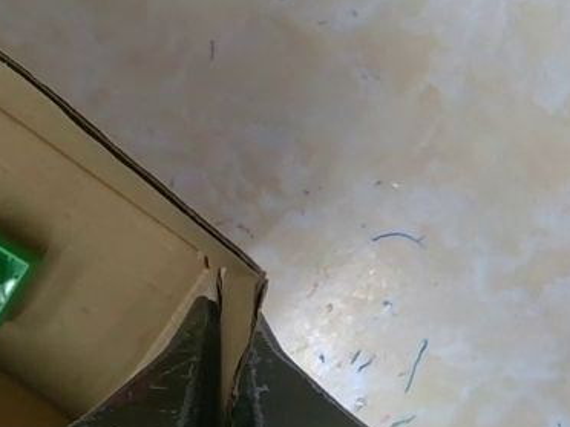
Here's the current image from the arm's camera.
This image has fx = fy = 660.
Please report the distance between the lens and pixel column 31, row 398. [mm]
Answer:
266 mm
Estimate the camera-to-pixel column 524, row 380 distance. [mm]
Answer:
279 mm
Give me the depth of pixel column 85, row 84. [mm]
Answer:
260 mm
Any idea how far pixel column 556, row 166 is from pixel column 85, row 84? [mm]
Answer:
189 mm
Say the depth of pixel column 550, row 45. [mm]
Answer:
258 mm
